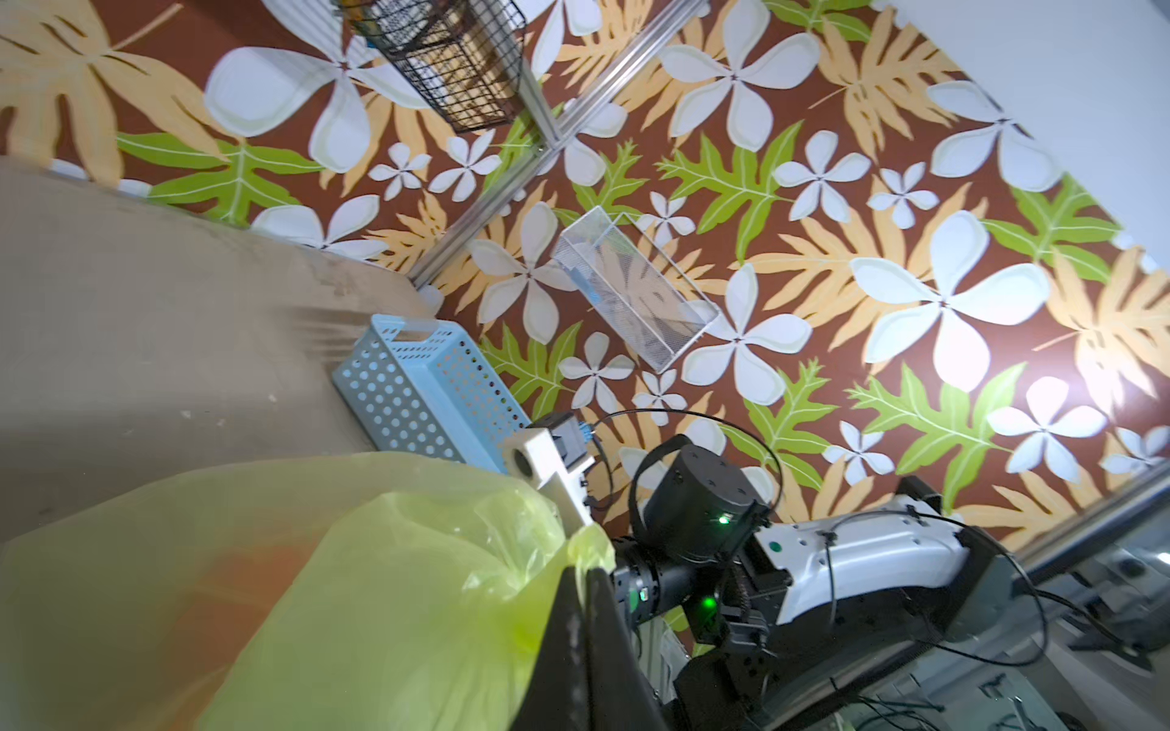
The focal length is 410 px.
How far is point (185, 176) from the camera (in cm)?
44.1
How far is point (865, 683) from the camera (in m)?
0.66
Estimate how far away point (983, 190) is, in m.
0.65
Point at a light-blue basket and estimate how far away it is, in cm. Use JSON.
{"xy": [460, 404], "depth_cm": 63.3}
